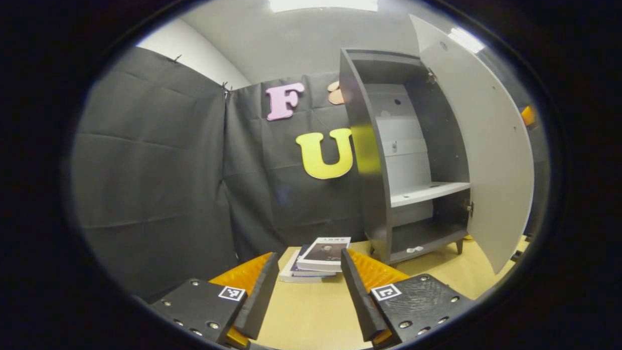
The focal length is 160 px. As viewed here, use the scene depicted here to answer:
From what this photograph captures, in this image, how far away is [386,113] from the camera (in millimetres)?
745

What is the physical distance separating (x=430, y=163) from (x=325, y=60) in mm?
2710

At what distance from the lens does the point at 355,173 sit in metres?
1.013

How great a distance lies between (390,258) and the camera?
1.425 ft

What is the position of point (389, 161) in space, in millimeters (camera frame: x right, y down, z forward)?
(395, -78, 734)

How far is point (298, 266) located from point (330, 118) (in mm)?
1066

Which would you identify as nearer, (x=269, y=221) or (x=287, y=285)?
(x=287, y=285)

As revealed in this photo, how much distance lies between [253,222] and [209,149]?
26.42 inches

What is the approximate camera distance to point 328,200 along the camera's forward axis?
102.3 centimetres

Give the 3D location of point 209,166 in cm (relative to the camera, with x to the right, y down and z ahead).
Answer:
(-67.8, -6.3, 92.3)

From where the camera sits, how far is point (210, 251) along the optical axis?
727 millimetres

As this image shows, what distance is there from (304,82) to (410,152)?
41.39 inches

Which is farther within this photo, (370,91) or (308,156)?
(308,156)

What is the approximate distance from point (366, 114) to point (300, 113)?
30.06 inches

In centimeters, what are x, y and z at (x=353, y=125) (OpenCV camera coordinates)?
(20.6, -27.1, 71.4)

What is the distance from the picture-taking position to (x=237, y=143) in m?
1.094

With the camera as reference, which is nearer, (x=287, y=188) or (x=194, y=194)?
(x=194, y=194)

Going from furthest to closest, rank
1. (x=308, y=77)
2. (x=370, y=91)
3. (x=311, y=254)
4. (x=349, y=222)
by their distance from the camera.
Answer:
1. (x=308, y=77)
2. (x=349, y=222)
3. (x=370, y=91)
4. (x=311, y=254)

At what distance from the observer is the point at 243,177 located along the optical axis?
3.509 feet

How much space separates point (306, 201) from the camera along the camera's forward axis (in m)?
1.039

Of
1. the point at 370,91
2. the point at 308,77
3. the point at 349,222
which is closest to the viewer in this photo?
the point at 370,91

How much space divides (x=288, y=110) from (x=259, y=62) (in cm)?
207.3

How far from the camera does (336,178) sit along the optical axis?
40.38 inches
